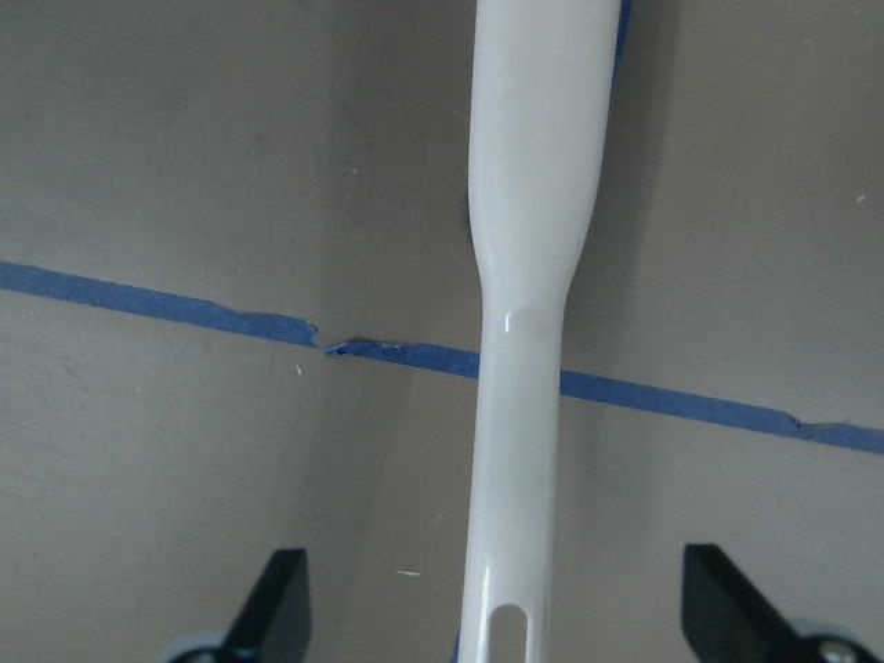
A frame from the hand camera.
[INFO] in-plane offset from the tool axis to the white brush handle (cm; positive means right and up): [+1, +13]
[INFO] remaining stroke from the fingertips to the white brush handle (cm): 2
